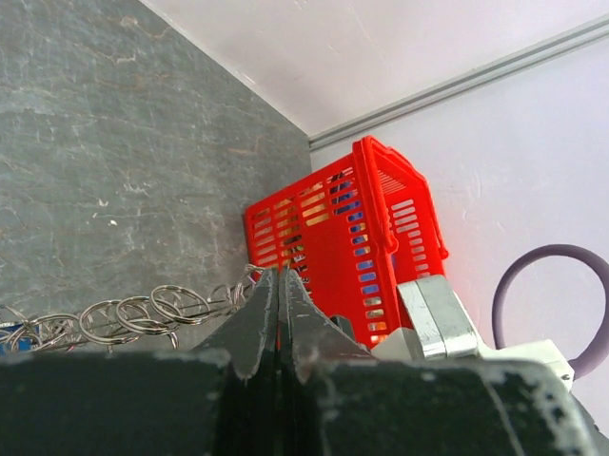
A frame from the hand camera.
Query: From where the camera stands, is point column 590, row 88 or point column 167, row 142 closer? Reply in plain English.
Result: Closer: point column 167, row 142
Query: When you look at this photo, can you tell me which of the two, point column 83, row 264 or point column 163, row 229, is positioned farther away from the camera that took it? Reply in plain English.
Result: Point column 163, row 229, by depth.
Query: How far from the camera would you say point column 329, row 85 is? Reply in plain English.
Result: About 84.1 centimetres from the camera.
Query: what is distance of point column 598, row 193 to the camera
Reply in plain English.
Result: Depth: 70.2 centimetres.
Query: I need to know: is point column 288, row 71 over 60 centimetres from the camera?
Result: Yes
